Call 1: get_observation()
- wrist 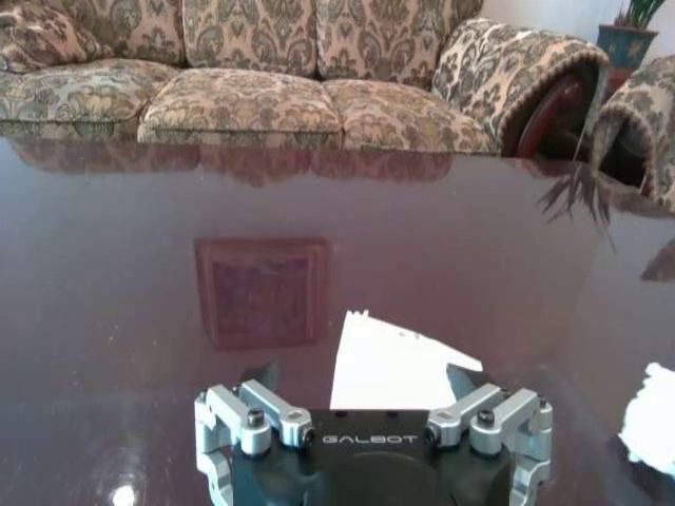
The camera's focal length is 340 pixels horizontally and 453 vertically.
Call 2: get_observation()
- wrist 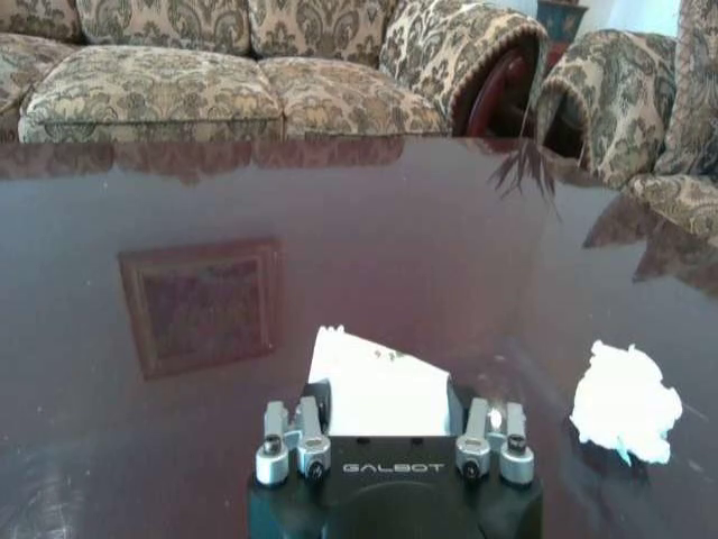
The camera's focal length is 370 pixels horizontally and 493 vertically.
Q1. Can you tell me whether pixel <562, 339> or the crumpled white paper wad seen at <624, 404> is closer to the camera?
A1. crumpled white paper wad seen at <624, 404>

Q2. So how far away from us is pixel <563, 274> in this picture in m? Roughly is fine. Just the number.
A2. 0.5

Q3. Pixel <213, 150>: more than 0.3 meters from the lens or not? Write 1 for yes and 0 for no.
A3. 1

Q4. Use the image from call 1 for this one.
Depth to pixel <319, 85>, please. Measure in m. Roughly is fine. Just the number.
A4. 1.4

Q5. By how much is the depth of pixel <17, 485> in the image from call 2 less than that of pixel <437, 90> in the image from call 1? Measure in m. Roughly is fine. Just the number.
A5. 1.3

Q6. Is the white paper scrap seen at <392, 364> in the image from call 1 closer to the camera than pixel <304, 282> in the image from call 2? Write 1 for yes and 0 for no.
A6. 1

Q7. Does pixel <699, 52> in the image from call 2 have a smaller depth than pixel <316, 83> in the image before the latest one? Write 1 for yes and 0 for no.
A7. 1

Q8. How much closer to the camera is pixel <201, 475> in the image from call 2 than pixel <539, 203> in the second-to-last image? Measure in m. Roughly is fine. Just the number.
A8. 0.4

